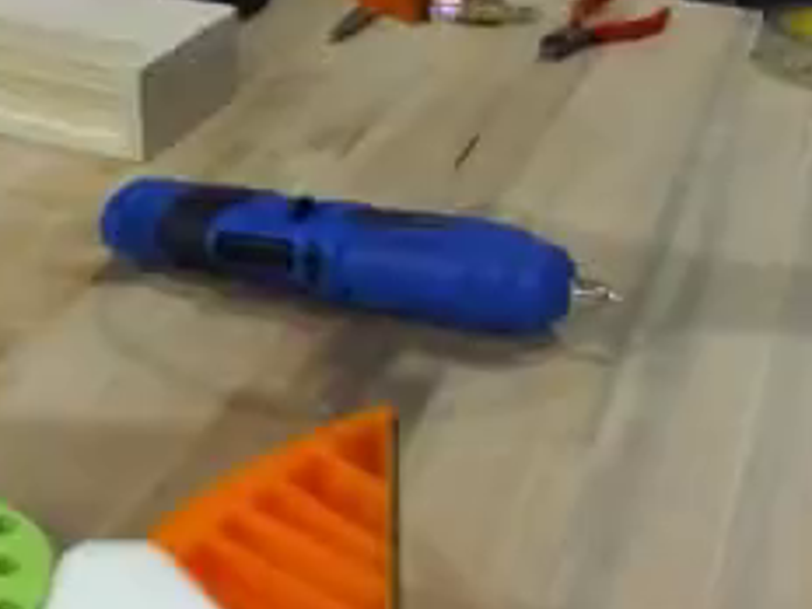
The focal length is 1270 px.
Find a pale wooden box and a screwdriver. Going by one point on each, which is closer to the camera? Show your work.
Pale wooden box: at (61, 61), depth ~ 66.7 cm
Screwdriver: at (456, 271), depth ~ 51.0 cm
Depths: 51.0 < 66.7
Answer: screwdriver
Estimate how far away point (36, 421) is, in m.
0.472
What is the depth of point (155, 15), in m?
0.706
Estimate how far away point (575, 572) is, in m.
0.415
